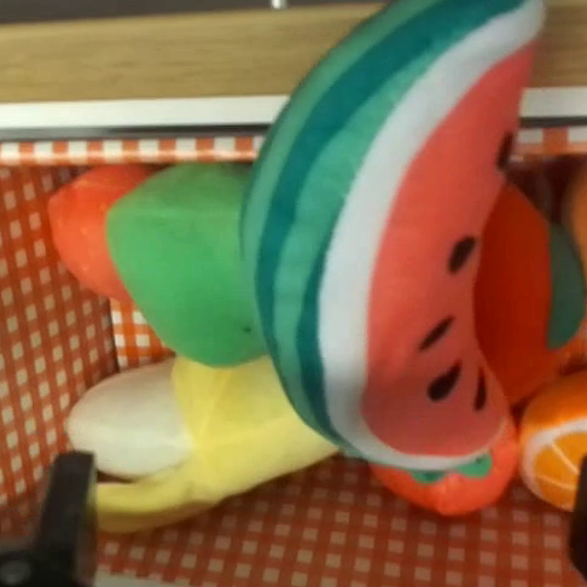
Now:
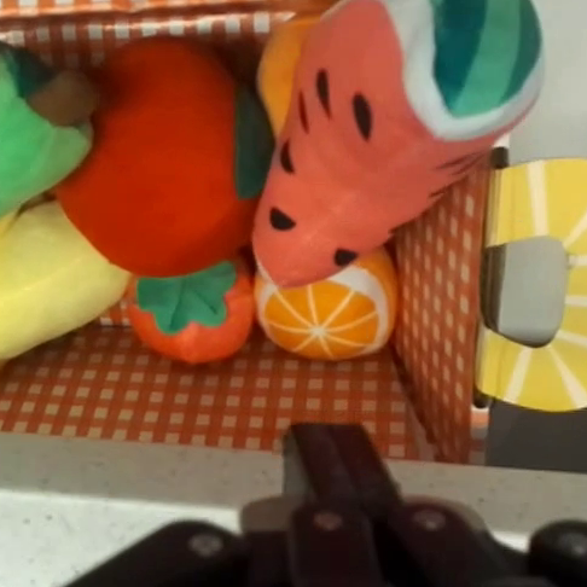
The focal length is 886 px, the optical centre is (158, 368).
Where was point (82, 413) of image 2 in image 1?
[312, 559]
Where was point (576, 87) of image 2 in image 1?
out of view
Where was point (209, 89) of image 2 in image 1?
[520, 231]
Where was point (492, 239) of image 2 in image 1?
out of view
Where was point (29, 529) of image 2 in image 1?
out of view
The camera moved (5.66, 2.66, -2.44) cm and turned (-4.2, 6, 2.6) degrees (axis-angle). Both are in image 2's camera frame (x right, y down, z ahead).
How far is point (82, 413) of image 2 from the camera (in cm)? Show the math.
Match in image 1: (312, 559)
Lens distortion: small
With the camera's turn undone = (312, 559) rotated by (4.2, -6, -2.6) degrees = (223, 485)
Disparity in x = 223 - 82 = 141 px
Pixels from centre = 223 - 158 = 65 px
Depth = (focal length × move right - pixels from centre × move ahead) / disparity = (886 × 5.66 - 65 × (-2.44)) / 141 = (5014.76 - (-158.6)) / 141 = 5173.36 / 141 = 36.7 cm
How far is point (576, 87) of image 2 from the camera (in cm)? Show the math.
Match in image 1: out of view, so can't triangulate
Depth by eye ≈ 31.7 cm
